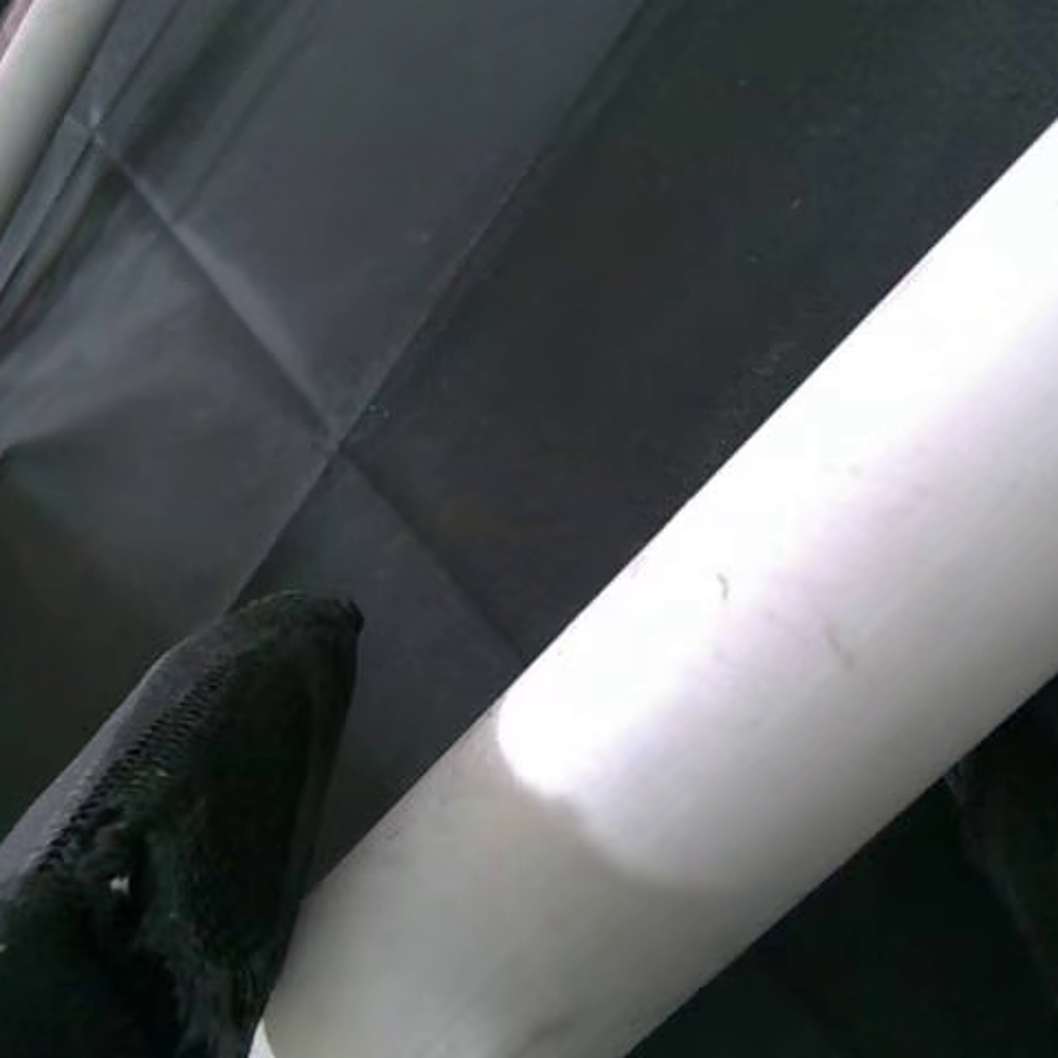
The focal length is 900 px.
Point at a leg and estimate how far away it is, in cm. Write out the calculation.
Location: (845, 571)
Edges: (716, 475), (985, 736)
Apparent size = √((985 - 716)² + (736 - 475)²) = 375 px
Actual size ≈ 3.1 cm
Depth = focal length × actual size / apparent size = 900 × 3.1 / 375 = 7.4 cm
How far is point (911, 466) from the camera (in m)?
0.068
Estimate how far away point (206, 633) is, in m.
0.080
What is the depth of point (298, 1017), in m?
0.076
